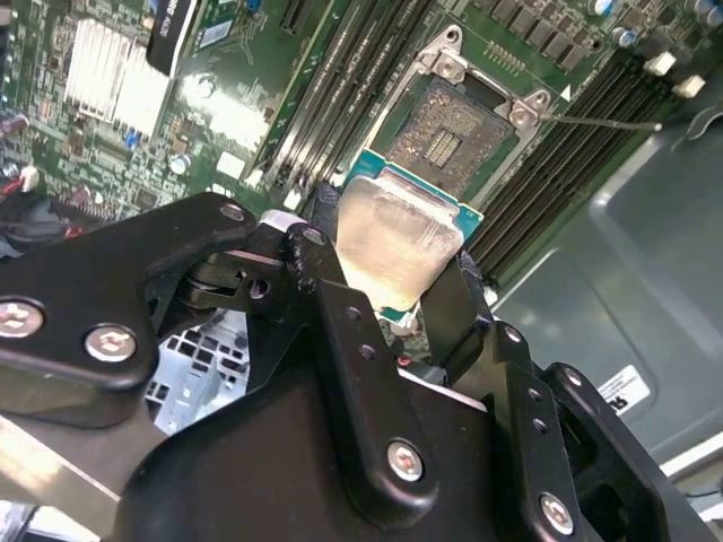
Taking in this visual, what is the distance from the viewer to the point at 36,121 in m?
0.24

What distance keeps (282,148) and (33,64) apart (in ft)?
0.42

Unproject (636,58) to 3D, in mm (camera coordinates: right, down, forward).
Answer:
(127, -96, 202)

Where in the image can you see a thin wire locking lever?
[599, 122]

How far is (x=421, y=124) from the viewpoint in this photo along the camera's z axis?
0.761ft

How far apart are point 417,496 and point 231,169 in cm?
22.6

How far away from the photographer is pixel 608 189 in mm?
250

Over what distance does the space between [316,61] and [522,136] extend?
0.369 ft

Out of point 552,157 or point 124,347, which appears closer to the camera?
point 124,347

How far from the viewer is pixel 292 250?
0.351ft

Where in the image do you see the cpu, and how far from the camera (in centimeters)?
(398, 239), 14.4 centimeters

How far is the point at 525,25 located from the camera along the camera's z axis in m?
0.20

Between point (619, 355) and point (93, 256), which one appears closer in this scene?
point (93, 256)

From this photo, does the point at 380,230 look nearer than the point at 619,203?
Yes

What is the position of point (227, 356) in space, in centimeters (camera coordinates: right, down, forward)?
(-9.7, 6.4, 33.0)

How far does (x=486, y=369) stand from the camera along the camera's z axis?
0.11 meters

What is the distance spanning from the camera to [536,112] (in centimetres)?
22.7

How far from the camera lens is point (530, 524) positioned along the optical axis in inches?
2.47

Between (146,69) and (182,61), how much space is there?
0.232 ft
